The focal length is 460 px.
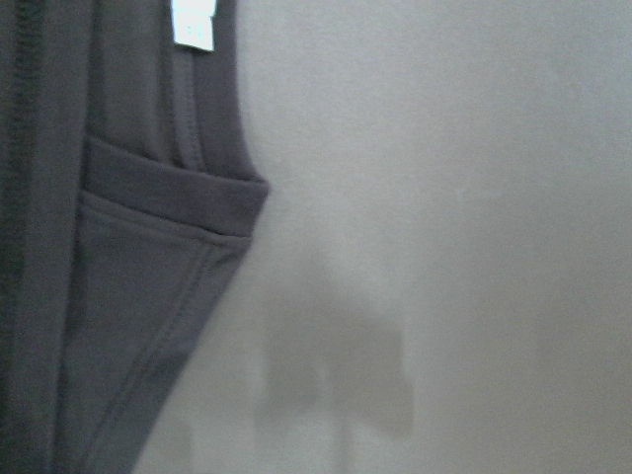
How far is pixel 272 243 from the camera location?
159 millimetres

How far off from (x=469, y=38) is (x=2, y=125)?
0.541 ft

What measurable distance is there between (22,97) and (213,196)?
0.206 ft

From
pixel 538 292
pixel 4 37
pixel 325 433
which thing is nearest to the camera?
pixel 4 37

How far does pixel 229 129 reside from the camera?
0.502 feet

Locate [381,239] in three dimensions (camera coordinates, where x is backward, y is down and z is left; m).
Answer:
(-0.170, 0.001, -0.024)

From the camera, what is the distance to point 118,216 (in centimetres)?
14.4

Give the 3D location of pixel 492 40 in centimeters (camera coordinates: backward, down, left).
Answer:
(-18.0, -7.7, -6.9)

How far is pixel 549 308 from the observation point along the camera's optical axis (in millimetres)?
191

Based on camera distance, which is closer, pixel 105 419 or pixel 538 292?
pixel 105 419

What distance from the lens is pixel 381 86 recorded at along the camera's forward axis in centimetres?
16.9

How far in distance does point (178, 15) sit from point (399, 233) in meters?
0.11

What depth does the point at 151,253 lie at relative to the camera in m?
0.15

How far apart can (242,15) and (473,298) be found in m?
0.14

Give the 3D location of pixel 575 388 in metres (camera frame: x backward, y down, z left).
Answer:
(-0.195, 0.066, -0.111)

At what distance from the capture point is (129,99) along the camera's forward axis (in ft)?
0.47

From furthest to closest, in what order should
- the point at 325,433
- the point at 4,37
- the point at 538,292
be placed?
the point at 538,292 → the point at 325,433 → the point at 4,37

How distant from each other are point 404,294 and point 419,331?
0.61 inches

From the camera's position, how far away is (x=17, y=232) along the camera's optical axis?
0.14 m

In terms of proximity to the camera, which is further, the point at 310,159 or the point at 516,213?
the point at 516,213

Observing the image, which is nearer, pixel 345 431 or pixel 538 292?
pixel 345 431

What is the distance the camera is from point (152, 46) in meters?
0.15

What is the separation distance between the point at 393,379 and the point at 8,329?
0.13 m
